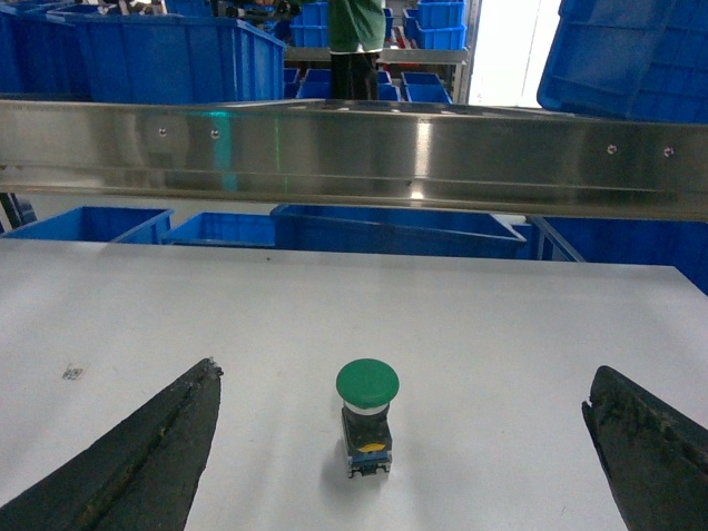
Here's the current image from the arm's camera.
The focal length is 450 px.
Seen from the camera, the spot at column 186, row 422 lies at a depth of 83 mm.
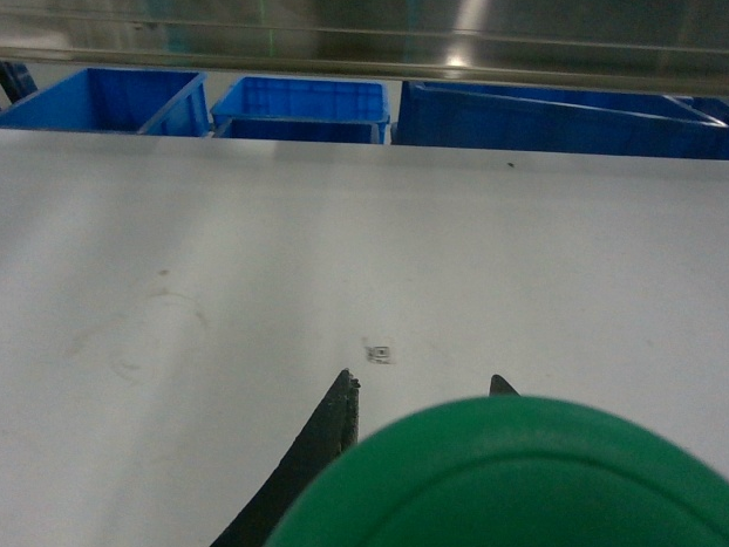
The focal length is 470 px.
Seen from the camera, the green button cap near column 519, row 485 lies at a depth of 57 mm.
